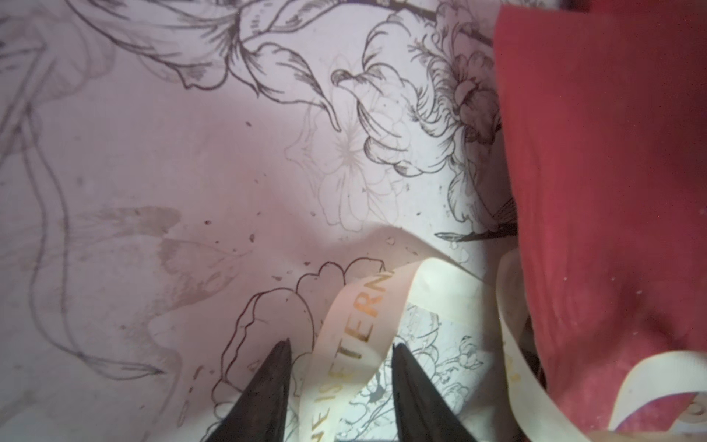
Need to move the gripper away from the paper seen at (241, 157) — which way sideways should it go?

right

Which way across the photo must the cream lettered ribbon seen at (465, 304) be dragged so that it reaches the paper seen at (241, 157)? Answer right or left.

left

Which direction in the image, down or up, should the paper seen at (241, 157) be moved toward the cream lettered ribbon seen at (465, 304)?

down

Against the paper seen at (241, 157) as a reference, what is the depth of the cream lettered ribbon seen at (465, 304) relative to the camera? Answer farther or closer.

farther

